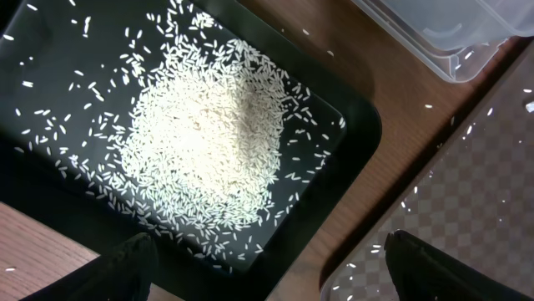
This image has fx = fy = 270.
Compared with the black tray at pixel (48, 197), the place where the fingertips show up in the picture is lower.
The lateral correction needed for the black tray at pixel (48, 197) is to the left.
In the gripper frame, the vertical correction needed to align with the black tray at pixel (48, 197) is 0.043 m down.
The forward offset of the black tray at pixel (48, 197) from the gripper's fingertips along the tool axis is 0.088 m.
